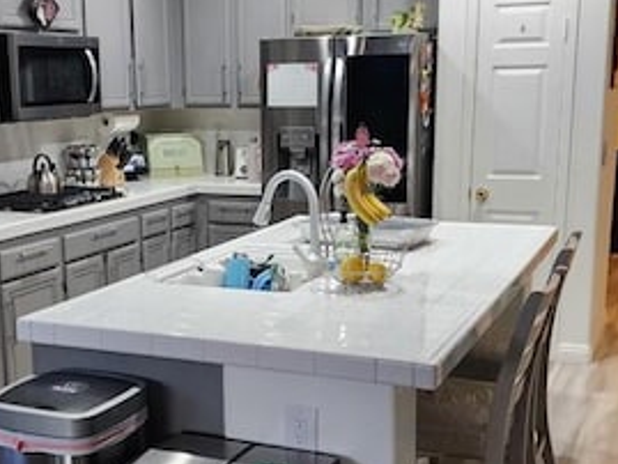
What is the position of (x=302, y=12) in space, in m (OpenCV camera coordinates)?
(-0.05, -1.25, 5.53)

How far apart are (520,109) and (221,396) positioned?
3051 millimetres

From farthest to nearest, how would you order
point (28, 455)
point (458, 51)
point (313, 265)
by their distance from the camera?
point (458, 51) → point (313, 265) → point (28, 455)

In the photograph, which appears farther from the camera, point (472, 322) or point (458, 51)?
point (458, 51)

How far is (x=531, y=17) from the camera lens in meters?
4.77

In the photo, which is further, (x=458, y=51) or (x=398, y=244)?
(x=458, y=51)

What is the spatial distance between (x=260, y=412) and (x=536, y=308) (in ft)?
2.60

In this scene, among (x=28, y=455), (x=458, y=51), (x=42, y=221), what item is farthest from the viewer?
(x=458, y=51)

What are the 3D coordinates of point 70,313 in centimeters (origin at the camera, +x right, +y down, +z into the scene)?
(-61, 21, 240)

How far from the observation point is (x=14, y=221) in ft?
13.2

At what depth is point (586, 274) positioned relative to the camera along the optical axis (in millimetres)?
4901

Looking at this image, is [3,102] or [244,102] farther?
[244,102]

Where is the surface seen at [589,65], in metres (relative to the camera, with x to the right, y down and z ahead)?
(1.32, -0.79, 4.71)

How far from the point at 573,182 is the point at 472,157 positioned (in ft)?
1.68

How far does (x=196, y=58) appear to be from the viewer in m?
5.78

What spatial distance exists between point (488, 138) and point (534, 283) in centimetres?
77

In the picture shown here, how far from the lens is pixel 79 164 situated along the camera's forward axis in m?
5.19

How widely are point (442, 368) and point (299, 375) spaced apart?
326 millimetres

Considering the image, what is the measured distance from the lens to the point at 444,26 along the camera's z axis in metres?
4.94

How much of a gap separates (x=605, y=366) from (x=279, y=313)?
301cm

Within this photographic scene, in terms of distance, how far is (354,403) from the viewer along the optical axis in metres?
2.12

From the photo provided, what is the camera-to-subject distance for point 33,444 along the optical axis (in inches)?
80.0

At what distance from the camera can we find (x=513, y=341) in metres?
2.49
